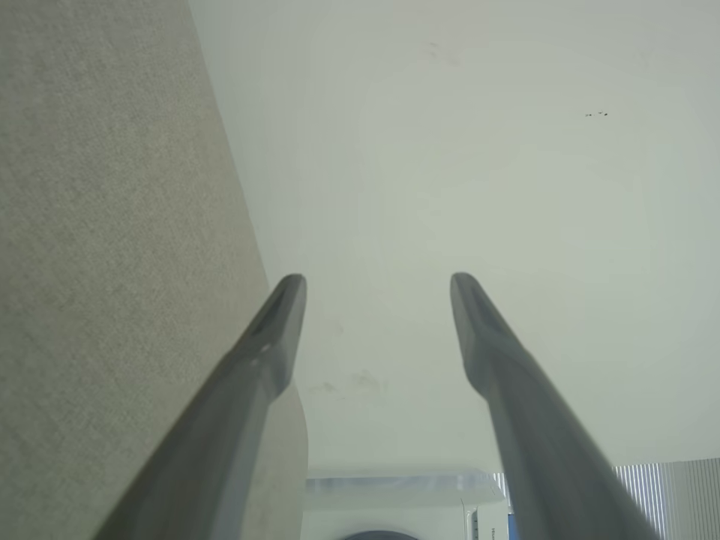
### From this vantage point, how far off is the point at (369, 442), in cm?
97cm or so.

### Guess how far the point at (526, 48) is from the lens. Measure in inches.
Around 19in.

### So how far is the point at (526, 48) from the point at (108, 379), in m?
My estimate is 0.58m.

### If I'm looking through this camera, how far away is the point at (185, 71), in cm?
Looks like 29cm.

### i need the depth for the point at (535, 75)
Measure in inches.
That's 20in.

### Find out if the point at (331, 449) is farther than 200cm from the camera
Nope.

